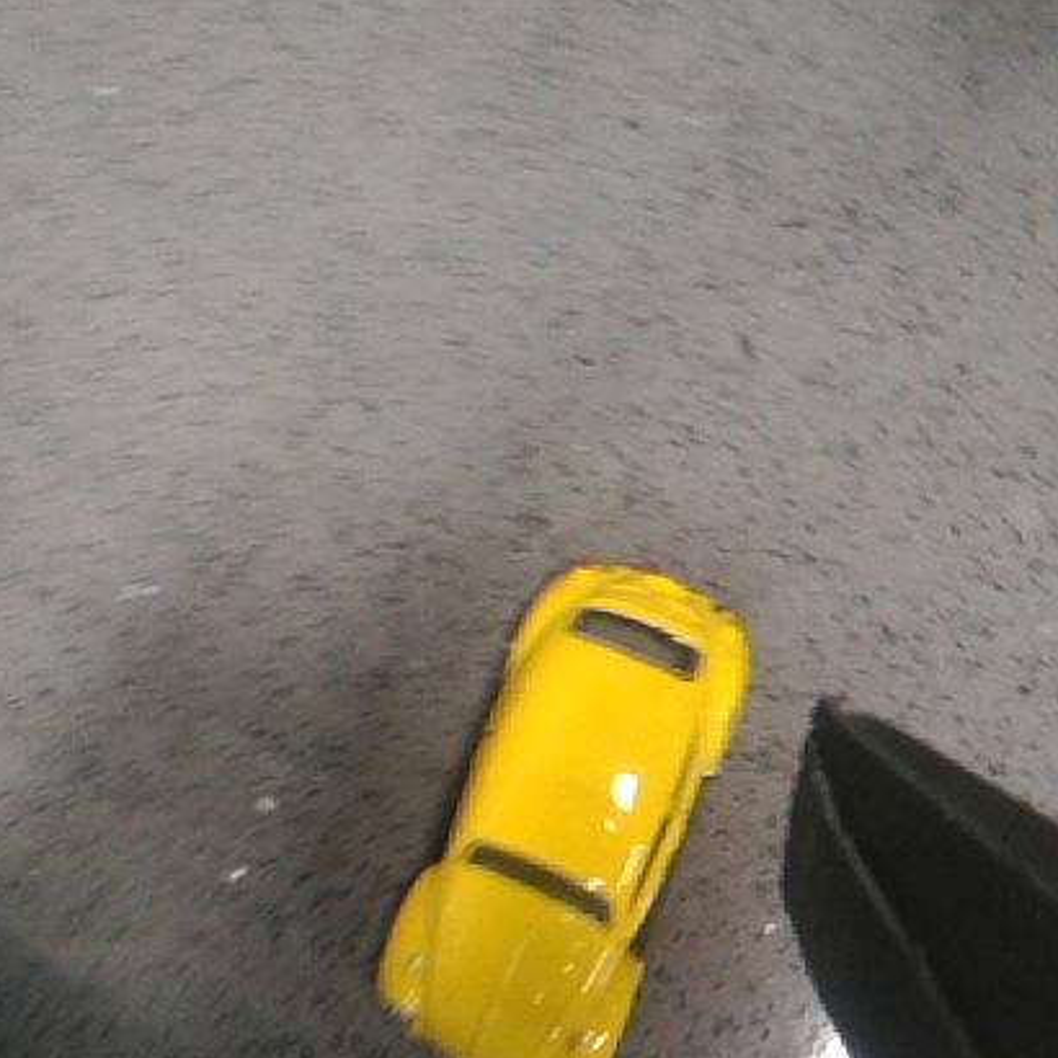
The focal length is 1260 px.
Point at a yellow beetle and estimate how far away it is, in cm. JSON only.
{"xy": [509, 961], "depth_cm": 23.5}
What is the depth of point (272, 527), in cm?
30.6
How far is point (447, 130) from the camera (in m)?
0.332
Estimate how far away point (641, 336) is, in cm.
30.4
